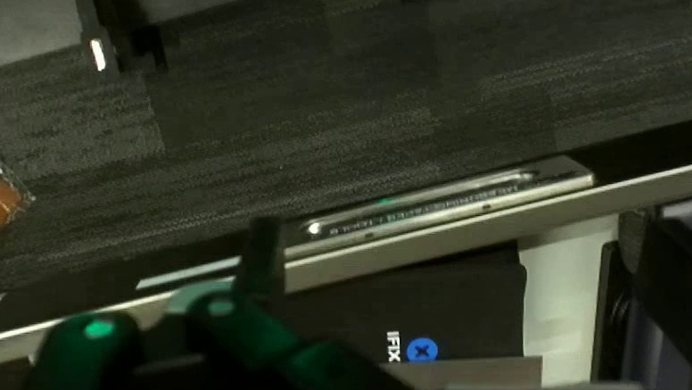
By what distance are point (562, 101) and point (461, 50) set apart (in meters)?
0.252

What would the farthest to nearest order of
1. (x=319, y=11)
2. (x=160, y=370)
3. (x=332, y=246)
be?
(x=319, y=11)
(x=332, y=246)
(x=160, y=370)

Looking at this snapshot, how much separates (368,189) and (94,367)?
1.388 meters

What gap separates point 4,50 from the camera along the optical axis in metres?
0.484

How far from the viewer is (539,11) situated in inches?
53.89

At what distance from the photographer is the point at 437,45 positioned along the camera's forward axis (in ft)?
4.538

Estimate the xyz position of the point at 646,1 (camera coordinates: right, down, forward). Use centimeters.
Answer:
(62.2, -40.1, 136.8)

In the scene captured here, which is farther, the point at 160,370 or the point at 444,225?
the point at 444,225

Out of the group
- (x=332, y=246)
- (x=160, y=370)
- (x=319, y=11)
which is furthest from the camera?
(x=319, y=11)

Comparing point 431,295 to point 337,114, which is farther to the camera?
point 337,114

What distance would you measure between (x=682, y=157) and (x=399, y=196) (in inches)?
7.01

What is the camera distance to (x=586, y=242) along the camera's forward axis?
458 millimetres

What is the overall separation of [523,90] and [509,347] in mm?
1067

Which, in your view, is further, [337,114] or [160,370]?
[337,114]

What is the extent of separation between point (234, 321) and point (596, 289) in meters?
0.414

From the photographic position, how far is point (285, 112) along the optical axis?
141.5 cm

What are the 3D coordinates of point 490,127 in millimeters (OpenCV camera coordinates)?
(319, -149, 1443)

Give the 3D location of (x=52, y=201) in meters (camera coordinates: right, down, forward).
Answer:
(-0.652, 0.014, 1.454)

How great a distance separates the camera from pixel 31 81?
4.494 feet

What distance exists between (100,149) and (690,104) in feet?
4.233

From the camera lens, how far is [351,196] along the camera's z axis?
1.483 m

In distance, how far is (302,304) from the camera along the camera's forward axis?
0.438m

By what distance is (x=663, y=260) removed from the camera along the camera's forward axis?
15.1 centimetres
